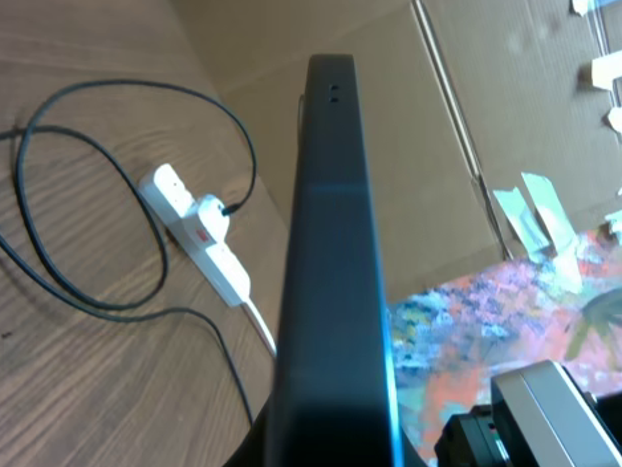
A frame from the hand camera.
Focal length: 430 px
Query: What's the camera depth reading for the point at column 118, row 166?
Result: 0.482 m
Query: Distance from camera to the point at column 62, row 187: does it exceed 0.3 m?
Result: Yes
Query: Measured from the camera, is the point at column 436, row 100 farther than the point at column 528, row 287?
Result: No
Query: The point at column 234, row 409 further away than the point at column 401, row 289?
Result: No
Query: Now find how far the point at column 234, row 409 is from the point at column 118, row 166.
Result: 0.303 m
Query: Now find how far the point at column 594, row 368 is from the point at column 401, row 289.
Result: 0.575 m
